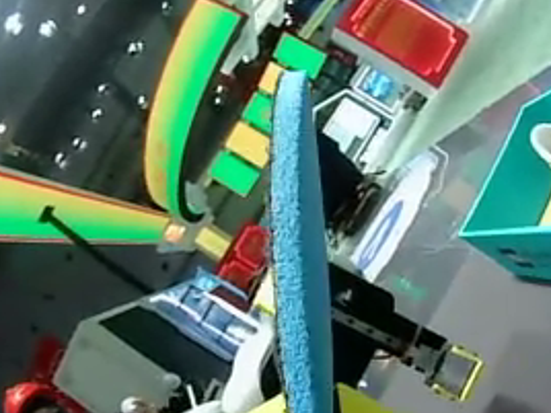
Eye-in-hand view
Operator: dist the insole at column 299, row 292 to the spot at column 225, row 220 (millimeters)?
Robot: ~8759 millimeters
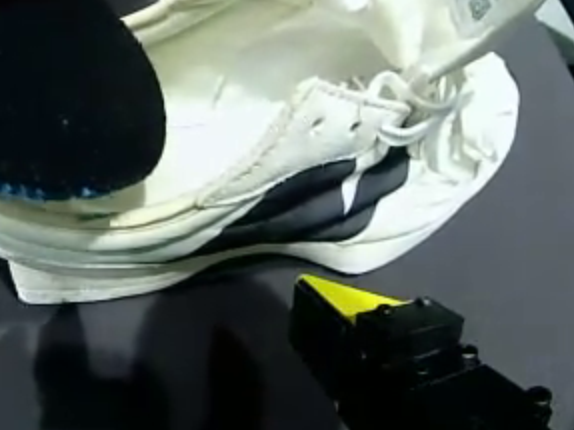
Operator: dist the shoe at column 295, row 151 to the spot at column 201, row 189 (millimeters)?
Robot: ~27 millimeters
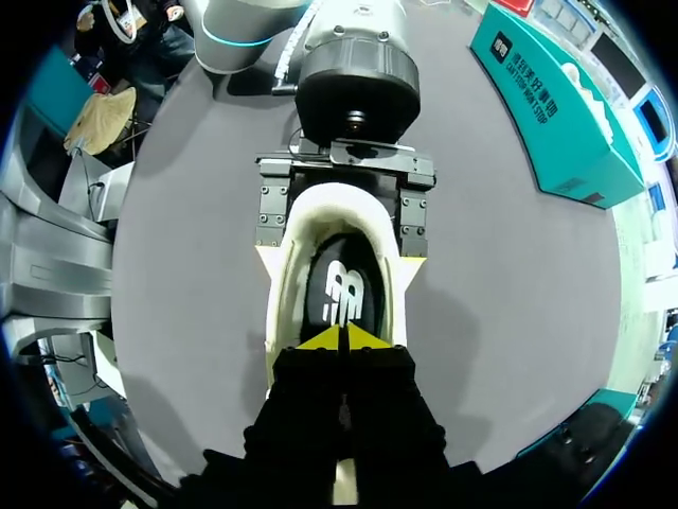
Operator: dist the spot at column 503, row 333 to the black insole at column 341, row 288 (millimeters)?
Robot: ~188 millimeters
